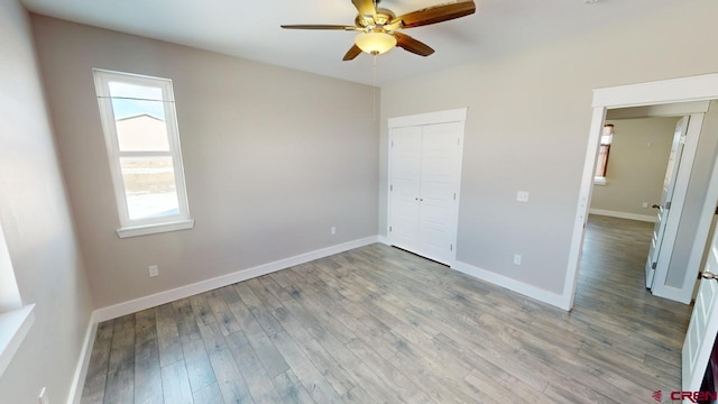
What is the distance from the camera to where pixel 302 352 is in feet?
6.91

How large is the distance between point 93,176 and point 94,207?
10.7 inches

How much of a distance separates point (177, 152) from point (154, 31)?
3.50 ft

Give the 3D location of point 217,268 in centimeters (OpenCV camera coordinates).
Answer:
(-167, 79, 309)

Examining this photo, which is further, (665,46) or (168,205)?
(168,205)

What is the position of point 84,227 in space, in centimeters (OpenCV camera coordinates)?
(-243, 22, 233)

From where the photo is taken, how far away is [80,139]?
2.24 metres

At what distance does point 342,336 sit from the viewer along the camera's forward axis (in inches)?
90.4

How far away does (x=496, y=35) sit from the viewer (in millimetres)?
2391

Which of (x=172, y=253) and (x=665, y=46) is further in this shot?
(x=172, y=253)

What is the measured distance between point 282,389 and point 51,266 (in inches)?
63.7

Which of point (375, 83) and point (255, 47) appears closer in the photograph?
point (255, 47)

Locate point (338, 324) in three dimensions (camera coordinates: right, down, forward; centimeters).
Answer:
(-19, 114, 244)

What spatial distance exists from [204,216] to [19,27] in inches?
72.7

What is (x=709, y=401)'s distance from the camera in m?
1.49

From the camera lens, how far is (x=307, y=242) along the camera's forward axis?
3861mm

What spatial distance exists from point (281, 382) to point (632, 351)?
2.72 metres

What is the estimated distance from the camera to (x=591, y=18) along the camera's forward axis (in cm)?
209

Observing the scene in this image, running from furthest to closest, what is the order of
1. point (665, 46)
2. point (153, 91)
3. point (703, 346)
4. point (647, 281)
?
1. point (647, 281)
2. point (153, 91)
3. point (665, 46)
4. point (703, 346)

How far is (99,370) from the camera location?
1919 millimetres

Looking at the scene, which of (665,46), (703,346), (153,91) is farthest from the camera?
(153,91)

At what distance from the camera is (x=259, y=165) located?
3.26 meters

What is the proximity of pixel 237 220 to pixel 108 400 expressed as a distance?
1.83 m
